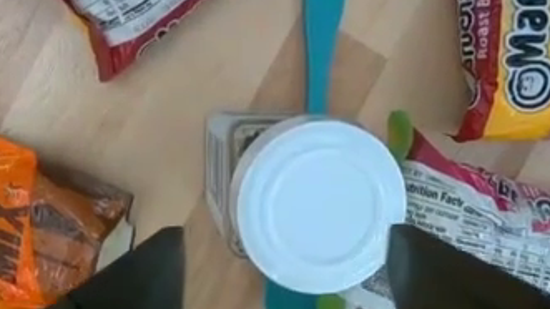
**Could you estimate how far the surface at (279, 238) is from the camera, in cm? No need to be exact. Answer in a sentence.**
From the viewpoint of this photo, the surface at (279, 238) is 14 cm away.

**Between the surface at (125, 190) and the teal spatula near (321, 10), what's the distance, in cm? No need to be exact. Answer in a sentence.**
The distance of the surface at (125, 190) from the teal spatula near (321, 10) is about 12 cm.

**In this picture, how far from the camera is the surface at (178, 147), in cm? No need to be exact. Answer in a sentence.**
Along the camera's viewing axis, the surface at (178, 147) is 23 cm out.

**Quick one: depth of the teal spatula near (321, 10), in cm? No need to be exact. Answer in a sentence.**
The teal spatula near (321, 10) sits 24 cm from the camera.

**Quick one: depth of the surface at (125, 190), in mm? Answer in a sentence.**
The surface at (125, 190) lies at roughly 229 mm from the camera.

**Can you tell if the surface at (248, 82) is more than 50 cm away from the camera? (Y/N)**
N.

